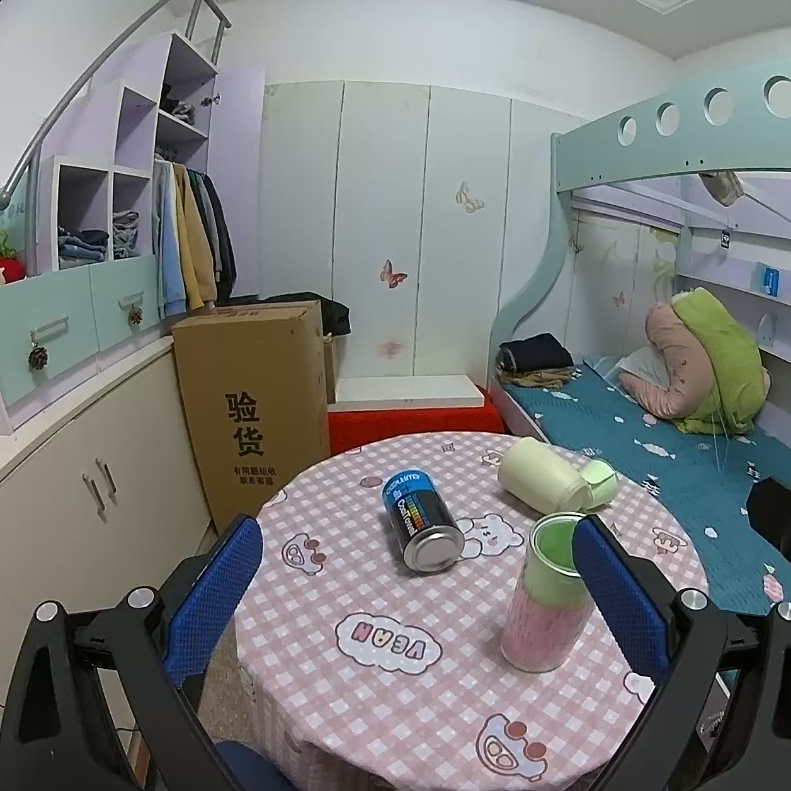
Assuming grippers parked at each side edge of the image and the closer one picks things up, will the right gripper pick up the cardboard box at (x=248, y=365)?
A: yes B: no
B
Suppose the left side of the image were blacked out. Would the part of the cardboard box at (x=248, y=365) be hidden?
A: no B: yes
B
